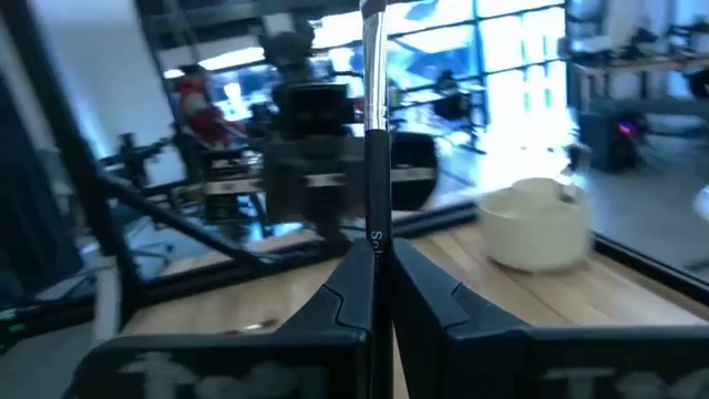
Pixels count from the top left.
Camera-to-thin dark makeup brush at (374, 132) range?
About 10.5 centimeters
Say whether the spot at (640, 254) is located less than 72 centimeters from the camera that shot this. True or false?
True
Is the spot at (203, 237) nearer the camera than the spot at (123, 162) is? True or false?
True
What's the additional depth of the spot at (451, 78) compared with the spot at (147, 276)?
About 383.5 centimeters
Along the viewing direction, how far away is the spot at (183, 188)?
About 163.6 centimeters
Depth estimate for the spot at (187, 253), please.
About 302.2 centimeters
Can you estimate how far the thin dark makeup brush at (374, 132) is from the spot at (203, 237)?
About 58.3 centimeters
